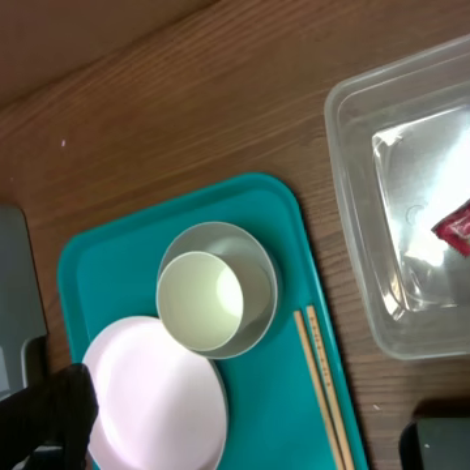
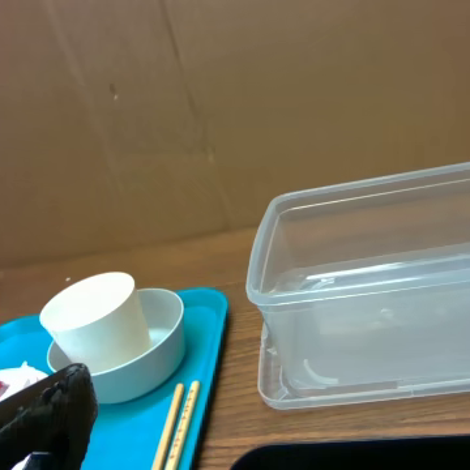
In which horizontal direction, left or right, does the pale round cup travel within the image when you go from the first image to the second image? Left.
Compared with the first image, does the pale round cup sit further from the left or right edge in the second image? Right.
